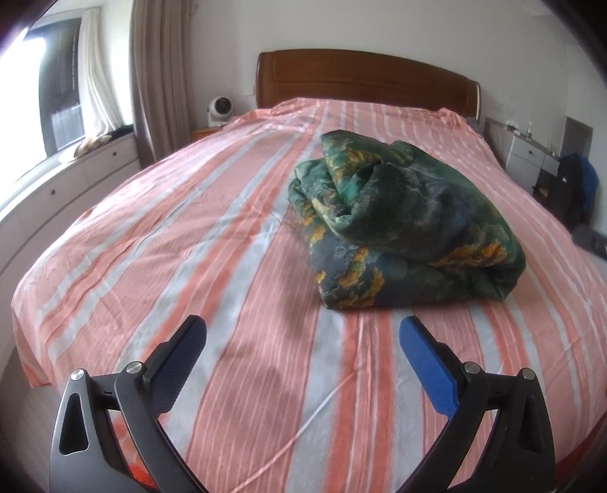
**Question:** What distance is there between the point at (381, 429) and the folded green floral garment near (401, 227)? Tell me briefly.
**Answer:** 16.2 centimeters

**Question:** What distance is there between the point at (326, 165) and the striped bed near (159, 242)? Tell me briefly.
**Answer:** 27.4 centimeters

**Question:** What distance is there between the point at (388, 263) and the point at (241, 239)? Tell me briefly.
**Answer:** 20.1 centimeters

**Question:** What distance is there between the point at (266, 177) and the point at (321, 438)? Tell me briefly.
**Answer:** 51.3 centimeters

